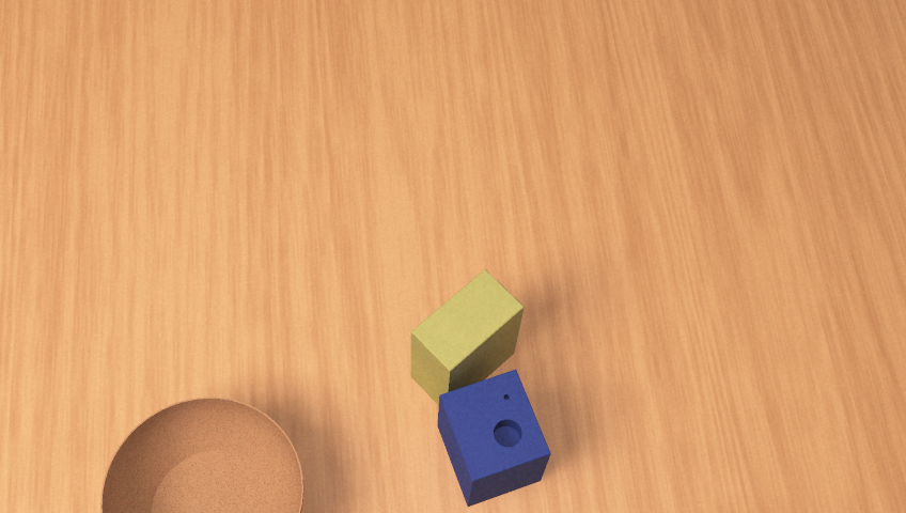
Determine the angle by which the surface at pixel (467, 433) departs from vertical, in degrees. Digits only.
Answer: 90
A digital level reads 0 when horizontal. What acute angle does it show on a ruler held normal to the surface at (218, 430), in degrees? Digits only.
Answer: 35
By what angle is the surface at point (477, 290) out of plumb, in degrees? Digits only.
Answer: 90
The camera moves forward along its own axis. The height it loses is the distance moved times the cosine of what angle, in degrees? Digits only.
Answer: 26
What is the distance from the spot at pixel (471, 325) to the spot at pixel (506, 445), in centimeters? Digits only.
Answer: 9.8
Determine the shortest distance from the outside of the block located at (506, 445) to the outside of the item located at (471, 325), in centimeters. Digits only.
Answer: 0.7
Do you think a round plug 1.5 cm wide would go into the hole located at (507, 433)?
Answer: Yes.
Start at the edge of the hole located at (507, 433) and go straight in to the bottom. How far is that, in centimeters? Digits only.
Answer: 1.7
